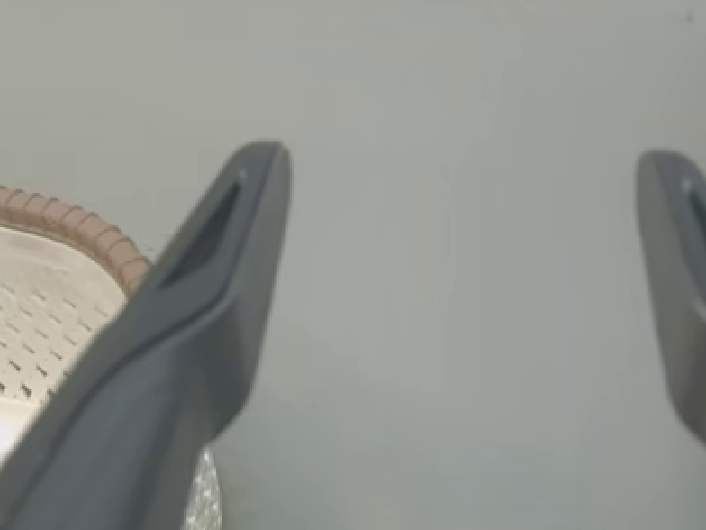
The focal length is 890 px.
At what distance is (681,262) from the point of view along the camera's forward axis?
0.085 m

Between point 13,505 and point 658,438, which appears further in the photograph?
point 658,438

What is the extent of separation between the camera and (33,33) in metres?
0.550

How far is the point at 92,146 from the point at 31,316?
0.589ft

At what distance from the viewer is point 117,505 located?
0.232 ft

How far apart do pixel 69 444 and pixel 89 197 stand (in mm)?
428

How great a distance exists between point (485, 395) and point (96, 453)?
1.102 feet

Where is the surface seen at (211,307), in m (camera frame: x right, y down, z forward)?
(-0.013, 0.004, 0.084)

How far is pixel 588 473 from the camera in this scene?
0.373 meters

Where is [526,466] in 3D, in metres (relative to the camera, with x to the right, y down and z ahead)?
(0.073, 0.084, 0.379)

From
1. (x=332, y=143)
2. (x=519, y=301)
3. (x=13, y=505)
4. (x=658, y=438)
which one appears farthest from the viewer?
(x=332, y=143)

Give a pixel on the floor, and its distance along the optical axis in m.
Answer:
[478, 27], 0.502 m

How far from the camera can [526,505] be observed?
371 millimetres

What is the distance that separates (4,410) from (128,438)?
0.356 metres

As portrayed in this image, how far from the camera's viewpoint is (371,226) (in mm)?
447

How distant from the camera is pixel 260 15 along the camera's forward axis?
53.2 cm

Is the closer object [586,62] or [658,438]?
[658,438]

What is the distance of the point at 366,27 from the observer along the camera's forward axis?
51.4 centimetres
